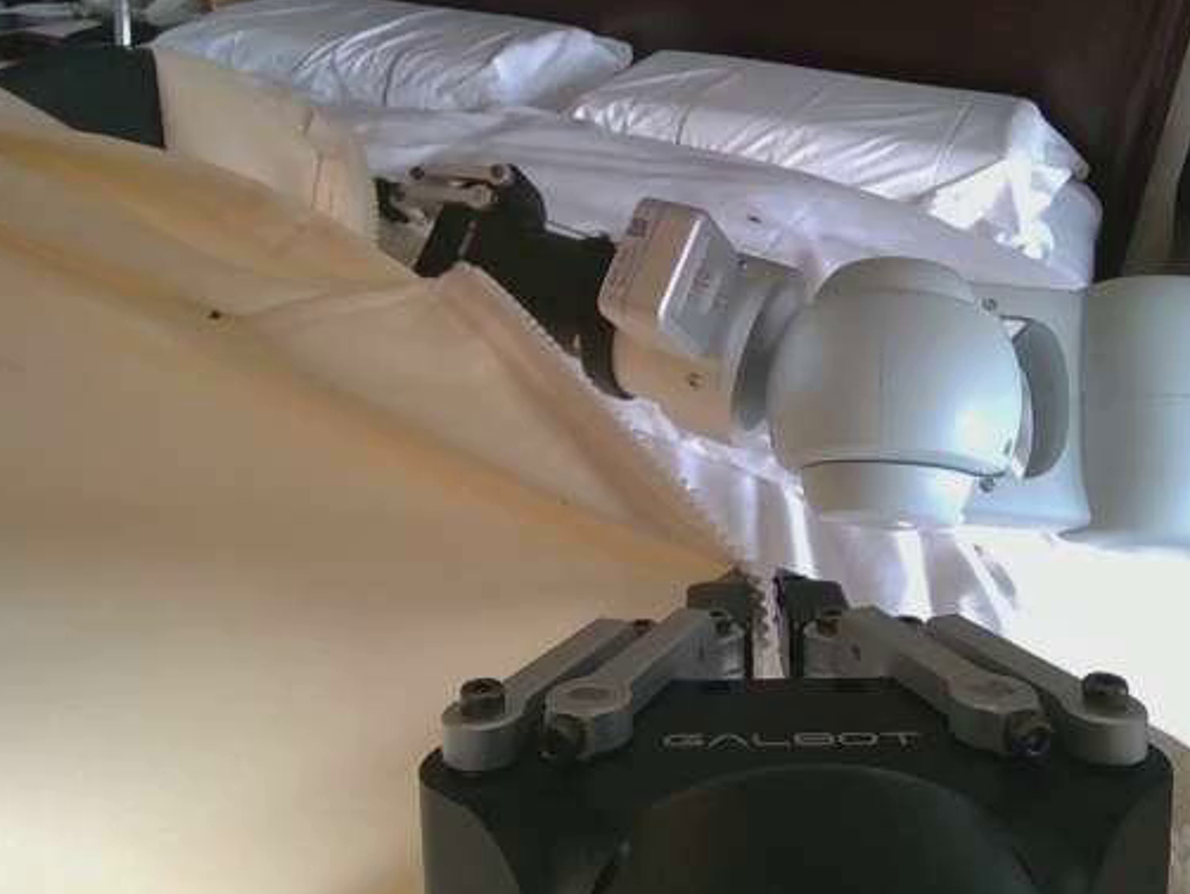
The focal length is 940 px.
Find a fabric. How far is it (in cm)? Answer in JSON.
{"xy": [980, 160], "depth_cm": 123.4}
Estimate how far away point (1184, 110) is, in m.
1.473
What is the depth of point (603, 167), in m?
1.068
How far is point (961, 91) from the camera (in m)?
1.486
